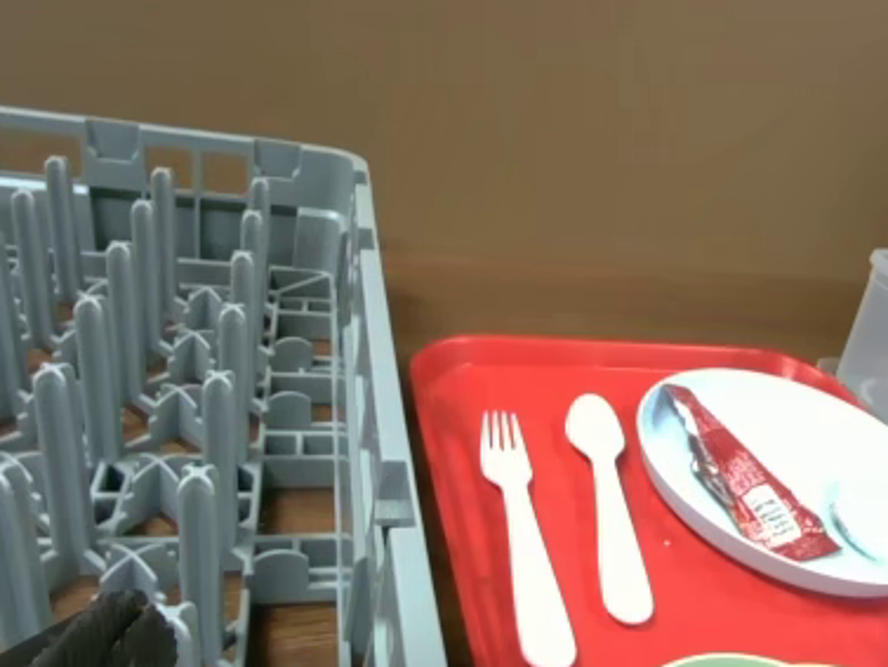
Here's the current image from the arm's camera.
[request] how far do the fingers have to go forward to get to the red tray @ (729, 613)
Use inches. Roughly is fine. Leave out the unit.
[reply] 7
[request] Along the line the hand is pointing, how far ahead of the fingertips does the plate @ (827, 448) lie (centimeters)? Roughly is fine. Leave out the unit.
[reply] 32
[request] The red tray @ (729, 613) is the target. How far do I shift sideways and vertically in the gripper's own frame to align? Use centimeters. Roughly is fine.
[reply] right 9, down 18
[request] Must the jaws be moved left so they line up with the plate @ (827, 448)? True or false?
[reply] False.
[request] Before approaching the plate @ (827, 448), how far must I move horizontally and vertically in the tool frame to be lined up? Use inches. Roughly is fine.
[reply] right 7, down 7
